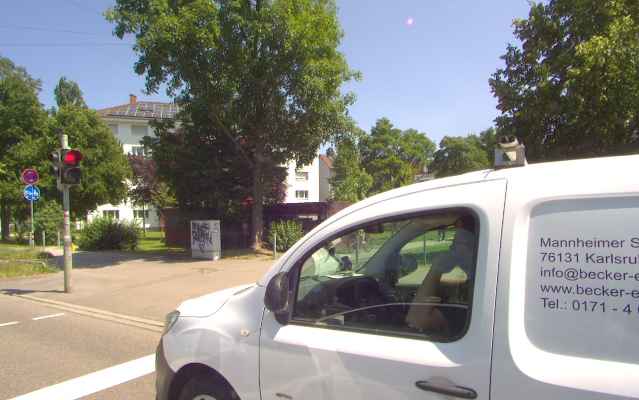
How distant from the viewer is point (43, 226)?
2442cm

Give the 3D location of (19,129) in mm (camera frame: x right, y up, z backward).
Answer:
(-24858, 5584, -31912)

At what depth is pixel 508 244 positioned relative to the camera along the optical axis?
157 centimetres

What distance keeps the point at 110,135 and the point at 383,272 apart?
32.4m

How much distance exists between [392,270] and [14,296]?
8.71 m

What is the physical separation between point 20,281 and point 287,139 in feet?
32.6

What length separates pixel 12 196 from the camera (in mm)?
32730

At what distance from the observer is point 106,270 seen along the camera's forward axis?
1143cm

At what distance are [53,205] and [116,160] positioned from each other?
6375 millimetres

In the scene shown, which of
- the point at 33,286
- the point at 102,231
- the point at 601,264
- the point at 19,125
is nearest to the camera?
the point at 601,264

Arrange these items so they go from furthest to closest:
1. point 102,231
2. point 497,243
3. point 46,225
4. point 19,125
point 19,125, point 46,225, point 102,231, point 497,243

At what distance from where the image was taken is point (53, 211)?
25.1 m

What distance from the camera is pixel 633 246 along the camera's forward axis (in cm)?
137

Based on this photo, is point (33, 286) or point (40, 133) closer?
point (33, 286)

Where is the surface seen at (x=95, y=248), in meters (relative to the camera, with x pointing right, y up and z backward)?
(-11.04, -2.31, -18.85)

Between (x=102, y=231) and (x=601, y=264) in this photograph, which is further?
(x=102, y=231)

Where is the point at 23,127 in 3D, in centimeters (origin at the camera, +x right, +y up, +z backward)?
(-2643, 623, -3437)

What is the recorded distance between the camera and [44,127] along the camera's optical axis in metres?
33.7

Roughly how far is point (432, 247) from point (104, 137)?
106 ft

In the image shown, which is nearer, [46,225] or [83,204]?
[46,225]

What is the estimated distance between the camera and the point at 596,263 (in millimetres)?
1404

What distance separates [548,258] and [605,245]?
178 millimetres

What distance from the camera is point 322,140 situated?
17.4 metres
